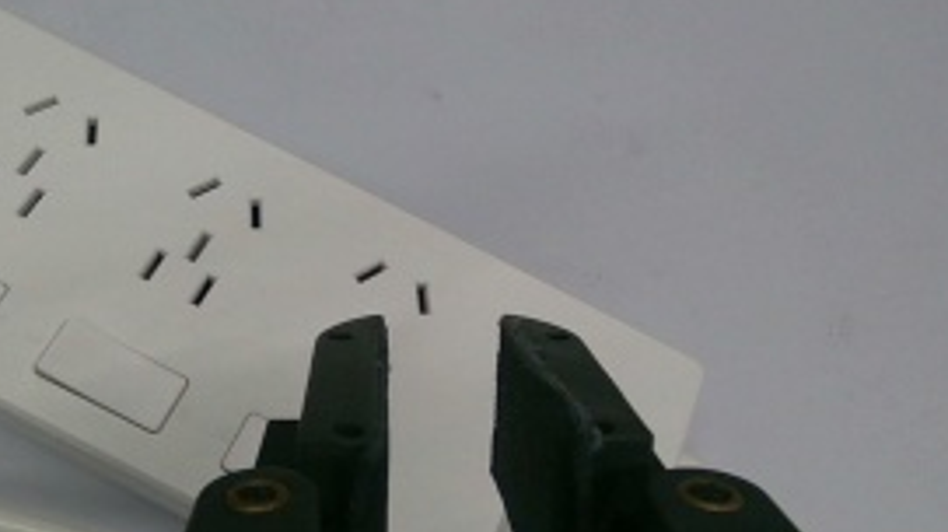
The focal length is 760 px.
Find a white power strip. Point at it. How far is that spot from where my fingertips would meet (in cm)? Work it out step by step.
Where the fingertips would meet: pixel (459, 388), depth ≈ 11.2 cm
White power strip: pixel (99, 260), depth ≈ 16.7 cm
Forward = object depth − fingertip depth = 16.7 − 11.2 = 5.5 cm
Right of the fingertips ≈ -7.4 cm
Down from the fingertips ≈ -2.7 cm
Straight-line distance = √(forward² + right² + down²) = √(5.5² + (-7.4)² + (-2.7)²) = 9.6 cm
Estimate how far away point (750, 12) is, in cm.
26.4
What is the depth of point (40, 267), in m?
0.16
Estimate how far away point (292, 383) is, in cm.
16.4
